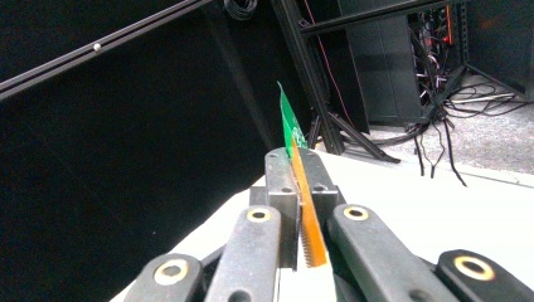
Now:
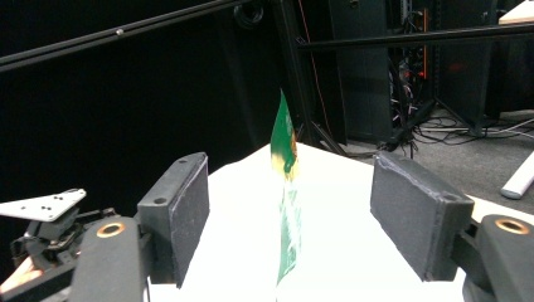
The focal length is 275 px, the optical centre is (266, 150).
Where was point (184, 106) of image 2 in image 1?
[185, 117]
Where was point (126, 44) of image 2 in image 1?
[106, 58]
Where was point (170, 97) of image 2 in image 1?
[168, 110]
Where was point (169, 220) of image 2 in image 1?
moved
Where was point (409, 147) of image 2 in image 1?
[444, 125]
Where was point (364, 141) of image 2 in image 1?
[389, 125]
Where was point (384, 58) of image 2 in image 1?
[404, 28]
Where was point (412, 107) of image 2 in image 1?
[440, 79]
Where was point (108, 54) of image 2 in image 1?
[90, 74]
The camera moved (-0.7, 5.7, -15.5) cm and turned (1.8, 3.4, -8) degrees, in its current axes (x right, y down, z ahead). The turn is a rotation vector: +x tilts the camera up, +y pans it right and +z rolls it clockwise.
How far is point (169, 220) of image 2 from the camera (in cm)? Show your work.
Same point in image 1: it moved, so can't triangulate
Estimated depth ≈ 6.8 cm
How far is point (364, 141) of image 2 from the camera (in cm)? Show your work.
Same point in image 1: (389, 125)
Lens distortion: small
With the camera's turn undone = (389, 125) rotated by (-1.8, -3.4, 8) degrees = (371, 150)
Shift in y = 150 − 141 = 9 px, too small to triangulate
Estimated depth ≈ 186.3 cm
